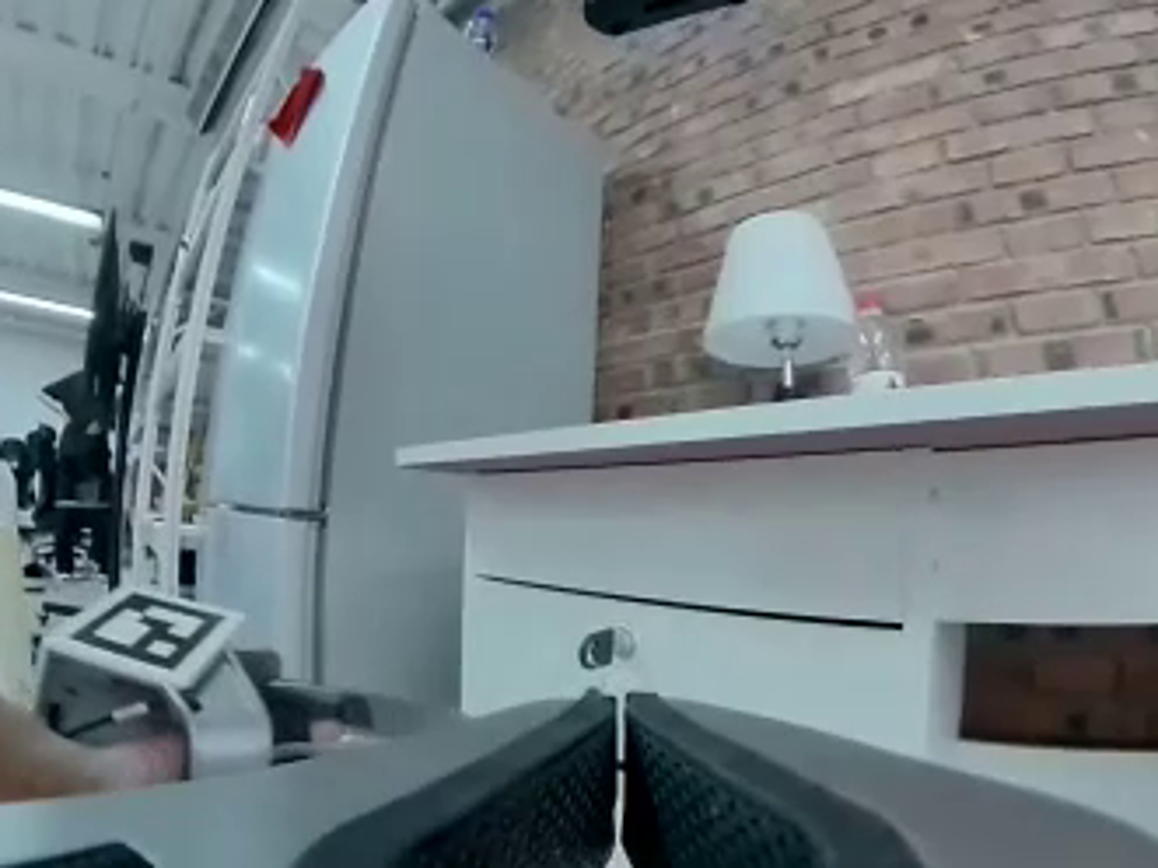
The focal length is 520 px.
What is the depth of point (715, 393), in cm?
90.1
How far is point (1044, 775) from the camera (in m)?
0.428
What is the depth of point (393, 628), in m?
0.617
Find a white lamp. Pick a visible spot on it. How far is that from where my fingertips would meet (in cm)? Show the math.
Where the fingertips would meet: at (594, 685), depth ~ 10.7 cm
White lamp: at (781, 306), depth ~ 59.9 cm
Ahead = object depth - fingertip depth = 59.9 - 10.7 = 49.2 cm
Right of the fingertips ~ 18.9 cm
Down from the fingertips ~ -20.9 cm
Straight-line distance = sqrt(ahead**2 + right**2 + down**2) = sqrt(49.2**2 + 18.9**2 + (-20.9)**2) = 56.7 cm
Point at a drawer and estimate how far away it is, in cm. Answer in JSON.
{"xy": [813, 673], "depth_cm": 23.4}
